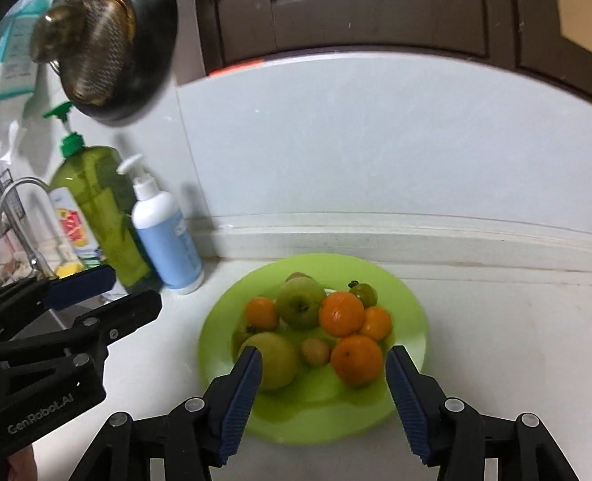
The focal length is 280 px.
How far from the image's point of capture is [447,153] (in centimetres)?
25.8

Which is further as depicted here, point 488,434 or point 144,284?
point 144,284

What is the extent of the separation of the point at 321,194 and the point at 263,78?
153 mm

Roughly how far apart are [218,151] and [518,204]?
376 millimetres

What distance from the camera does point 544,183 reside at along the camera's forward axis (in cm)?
23.1

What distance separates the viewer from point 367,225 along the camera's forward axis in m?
0.33

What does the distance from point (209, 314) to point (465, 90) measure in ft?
1.18

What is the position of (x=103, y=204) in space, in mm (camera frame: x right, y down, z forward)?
(-228, -51, 267)

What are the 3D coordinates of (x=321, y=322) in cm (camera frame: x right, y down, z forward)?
(2.1, 7.1, 23.0)

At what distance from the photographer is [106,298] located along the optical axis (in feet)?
1.13

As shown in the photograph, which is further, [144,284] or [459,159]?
[144,284]

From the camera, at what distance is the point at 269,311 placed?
0.861 ft

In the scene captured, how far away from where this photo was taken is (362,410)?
177 millimetres

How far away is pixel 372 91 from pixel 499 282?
0.27 m

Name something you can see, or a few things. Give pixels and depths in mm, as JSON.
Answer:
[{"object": "plate", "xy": [403, 303], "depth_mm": 256}, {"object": "brownish kiwi", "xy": [316, 352], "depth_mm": 220}, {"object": "yellow-green apple", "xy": [300, 303], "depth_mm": 249}, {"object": "speckled white counter", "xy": [521, 350], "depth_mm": 195}]

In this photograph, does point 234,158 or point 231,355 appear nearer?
point 231,355

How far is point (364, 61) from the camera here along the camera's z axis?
0.23 meters

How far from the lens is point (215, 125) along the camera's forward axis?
0.30 m
